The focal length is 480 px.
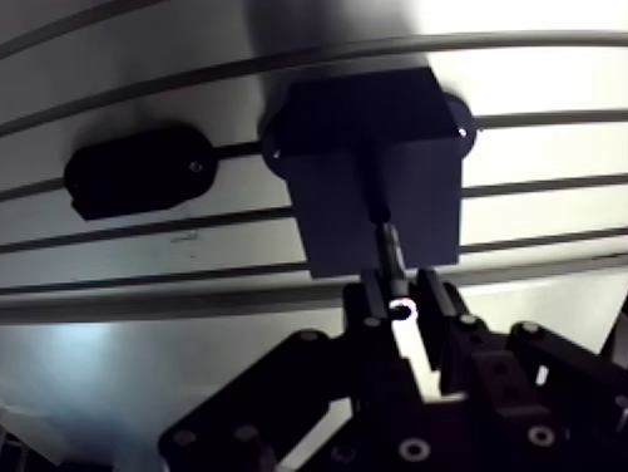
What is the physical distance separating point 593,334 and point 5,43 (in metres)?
0.498

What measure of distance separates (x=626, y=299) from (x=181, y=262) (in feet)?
1.215

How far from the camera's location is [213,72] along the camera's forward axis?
247 mm

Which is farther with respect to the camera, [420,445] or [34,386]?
[34,386]

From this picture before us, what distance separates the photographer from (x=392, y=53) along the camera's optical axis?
23.3cm

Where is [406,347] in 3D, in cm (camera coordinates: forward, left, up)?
(39.0, -7.7, -9.3)

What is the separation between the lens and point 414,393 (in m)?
0.099

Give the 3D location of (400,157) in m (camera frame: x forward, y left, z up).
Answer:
(0.191, -0.035, 0.032)

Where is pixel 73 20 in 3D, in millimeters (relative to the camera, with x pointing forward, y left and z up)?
(221, 132, 118)

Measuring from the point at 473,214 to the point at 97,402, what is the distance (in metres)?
0.449

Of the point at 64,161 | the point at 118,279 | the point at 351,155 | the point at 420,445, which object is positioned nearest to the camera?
the point at 420,445

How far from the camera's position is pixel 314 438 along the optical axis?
1.680 feet

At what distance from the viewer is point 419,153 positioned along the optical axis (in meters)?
0.190

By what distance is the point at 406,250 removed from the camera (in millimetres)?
226

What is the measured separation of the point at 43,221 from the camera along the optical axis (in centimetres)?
31.6

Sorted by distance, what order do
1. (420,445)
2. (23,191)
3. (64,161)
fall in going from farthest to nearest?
(23,191), (64,161), (420,445)

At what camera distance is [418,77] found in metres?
0.226

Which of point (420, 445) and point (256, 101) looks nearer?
point (420, 445)

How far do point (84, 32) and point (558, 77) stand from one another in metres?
0.259

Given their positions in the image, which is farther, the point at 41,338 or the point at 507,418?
the point at 41,338

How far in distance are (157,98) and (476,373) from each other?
22.1 cm

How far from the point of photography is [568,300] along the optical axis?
34.2 cm

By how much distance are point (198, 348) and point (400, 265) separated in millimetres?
264
